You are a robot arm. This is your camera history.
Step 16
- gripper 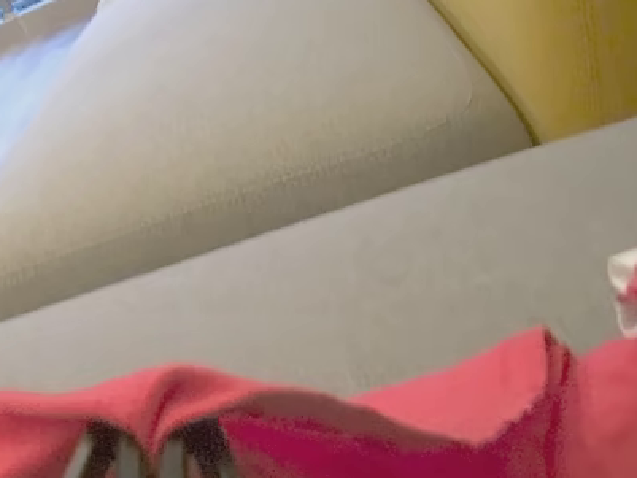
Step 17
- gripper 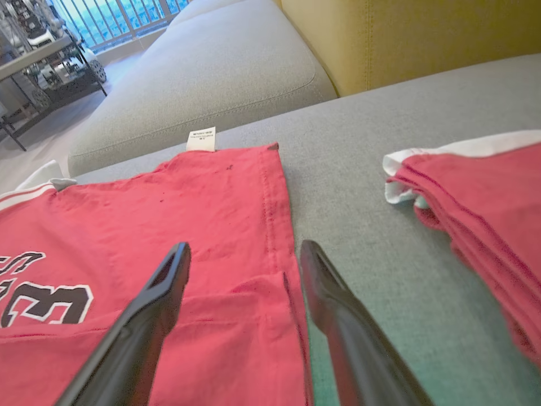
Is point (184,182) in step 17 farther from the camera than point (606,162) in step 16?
No.
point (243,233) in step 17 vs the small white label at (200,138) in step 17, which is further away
The small white label at (200,138) in step 17.
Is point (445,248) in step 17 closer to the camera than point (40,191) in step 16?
Yes.
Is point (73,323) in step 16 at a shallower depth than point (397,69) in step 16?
Yes.
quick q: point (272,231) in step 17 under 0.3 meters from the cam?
Yes.
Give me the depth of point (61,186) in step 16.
About 0.726 meters.
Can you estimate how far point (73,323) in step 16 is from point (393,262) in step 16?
About 0.194 meters.
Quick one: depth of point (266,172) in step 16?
About 0.657 meters.
